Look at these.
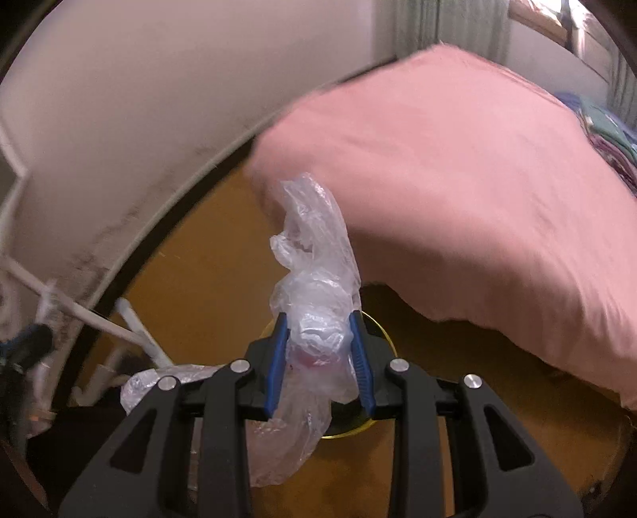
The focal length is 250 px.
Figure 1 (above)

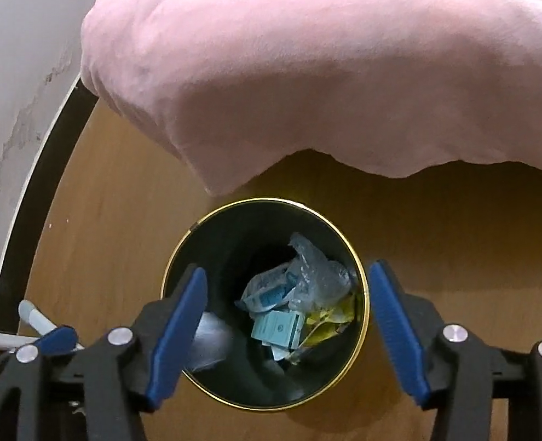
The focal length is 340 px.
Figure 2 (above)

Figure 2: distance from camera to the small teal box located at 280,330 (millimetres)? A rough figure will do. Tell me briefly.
559 millimetres, roughly.
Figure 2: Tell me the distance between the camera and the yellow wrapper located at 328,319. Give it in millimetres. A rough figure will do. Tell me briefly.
Roughly 513 millimetres from the viewpoint.
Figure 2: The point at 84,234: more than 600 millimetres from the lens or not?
yes
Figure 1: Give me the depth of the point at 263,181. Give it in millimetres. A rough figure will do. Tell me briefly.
Roughly 453 millimetres.
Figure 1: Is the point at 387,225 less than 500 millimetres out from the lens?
yes
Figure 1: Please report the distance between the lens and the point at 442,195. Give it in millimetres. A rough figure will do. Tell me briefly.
308 millimetres.
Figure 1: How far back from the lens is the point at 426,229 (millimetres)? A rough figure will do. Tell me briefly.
Looks like 300 millimetres.
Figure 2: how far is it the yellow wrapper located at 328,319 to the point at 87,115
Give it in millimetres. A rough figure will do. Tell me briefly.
roughly 1021 millimetres
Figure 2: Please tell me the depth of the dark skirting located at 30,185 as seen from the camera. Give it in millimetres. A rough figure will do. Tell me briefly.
The dark skirting located at 30,185 sits about 858 millimetres away.
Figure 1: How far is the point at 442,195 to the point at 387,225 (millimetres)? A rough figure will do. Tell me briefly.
Close to 94 millimetres.
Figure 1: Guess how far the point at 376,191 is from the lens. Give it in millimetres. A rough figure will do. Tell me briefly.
330 millimetres or so.
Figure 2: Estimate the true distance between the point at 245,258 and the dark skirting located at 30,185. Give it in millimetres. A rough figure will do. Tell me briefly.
Straight line: 787 millimetres.
